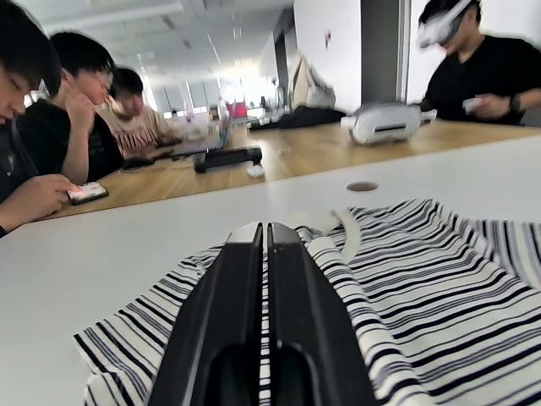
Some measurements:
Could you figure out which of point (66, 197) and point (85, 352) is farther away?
Point (66, 197).
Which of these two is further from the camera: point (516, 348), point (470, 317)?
Probably point (470, 317).
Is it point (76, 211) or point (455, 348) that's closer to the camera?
Closer: point (455, 348)
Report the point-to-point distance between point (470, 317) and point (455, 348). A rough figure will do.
Close to 3 centimetres.
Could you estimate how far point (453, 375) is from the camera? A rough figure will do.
That's 14 centimetres.
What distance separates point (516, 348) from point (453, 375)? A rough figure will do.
4 centimetres or so.
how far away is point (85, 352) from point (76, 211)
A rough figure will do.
Close to 40 centimetres.
